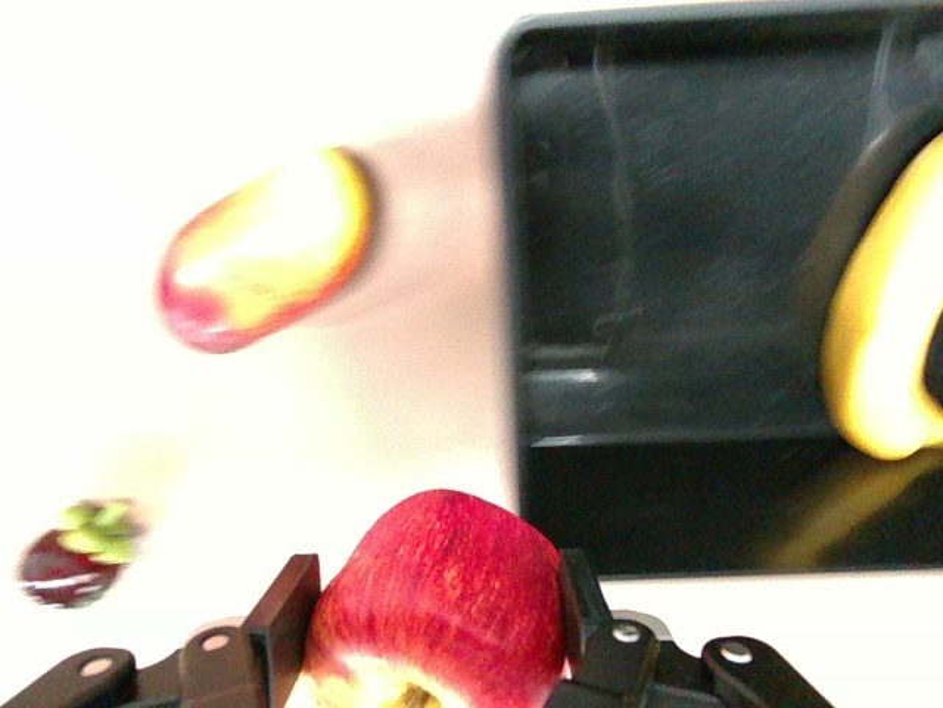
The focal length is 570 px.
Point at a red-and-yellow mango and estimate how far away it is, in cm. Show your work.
Pixel: (263, 250)
Edge pixels: (233, 193), (305, 313)
Apparent size = sqrt((305 - 233)^2 + (313 - 193)^2) = 140 px
Physical size ≈ 6.0 cm
Depth = focal length * physical size / apparent size = 570 * 6.0 / 140 = 24.4 cm
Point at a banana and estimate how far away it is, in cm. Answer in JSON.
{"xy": [877, 354], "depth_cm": 29.7}
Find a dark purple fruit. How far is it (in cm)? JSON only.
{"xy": [67, 553], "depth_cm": 35.8}
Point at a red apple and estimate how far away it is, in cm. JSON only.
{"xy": [442, 568], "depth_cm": 13.6}
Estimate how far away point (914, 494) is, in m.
0.31
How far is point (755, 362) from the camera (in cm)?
33.1
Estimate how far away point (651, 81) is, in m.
0.26
